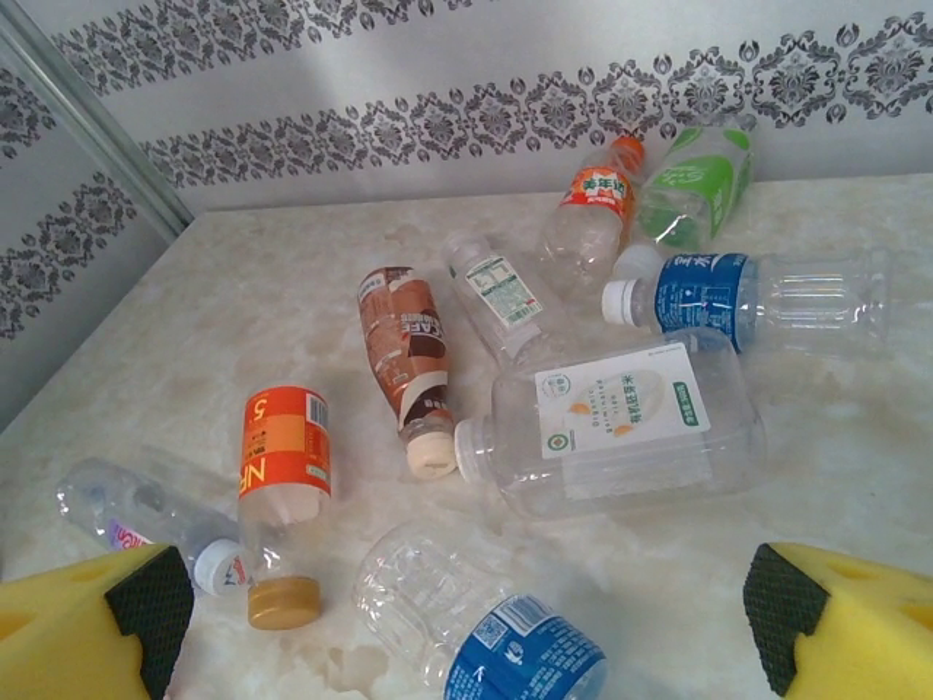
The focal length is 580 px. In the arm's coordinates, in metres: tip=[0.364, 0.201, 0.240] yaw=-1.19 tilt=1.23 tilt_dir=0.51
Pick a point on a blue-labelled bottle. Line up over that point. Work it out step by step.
Blue-labelled bottle: pixel (496, 635)
Where the gripper would land: below the picture
Gap right in the picture ≈ -0.045 m
Gap up in the picture ≈ 0.044 m
Picture right, in the arm's axes = (cos(yaw), sin(yaw)) = (cos(-1.19), sin(-1.19)) = (0.372, -0.928)
Picture up, in the arm's axes = (-sin(yaw), cos(yaw)) = (0.928, 0.372)
Move = gap right * picture right + gap up * picture up = -0.045 * (0.372, -0.928) + 0.044 * (0.928, 0.372) = (0.024, 0.058) m
Goal = tip + move = (0.364, 0.201) + (0.024, 0.058) = (0.388, 0.259) m
Length of the move = sqrt(0.024^2 + 0.058^2) = 0.063 m
Lined up to begin with (within 0.02 m)? 0.063 >= 0.02, so no
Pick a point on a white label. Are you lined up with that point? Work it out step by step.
White label: pixel (627, 423)
Where the gripper would land: below the picture
Gap right in the picture ≈ 0.029 m
Gap up in the picture ≈ 0.143 m
Picture right, in the arm's axes = (cos(yaw), sin(yaw)) = (cos(-1.19), sin(-1.19)) = (0.372, -0.928)
Picture up, in the arm's axes = (-sin(yaw), cos(yaw)) = (0.928, 0.372)
Move = gap right * picture right + gap up * picture up = 0.029 * (0.372, -0.928) + 0.143 * (0.928, 0.372) = (0.143, 0.026) m
Goal = tip + move = (0.364, 0.201) + (0.143, 0.026) = (0.507, 0.227) m
Length of the move = sqrt(0.143^2 + 0.026^2) = 0.145 m
Lined up (within 0.02 m)? 0.145 >= 0.02, so no
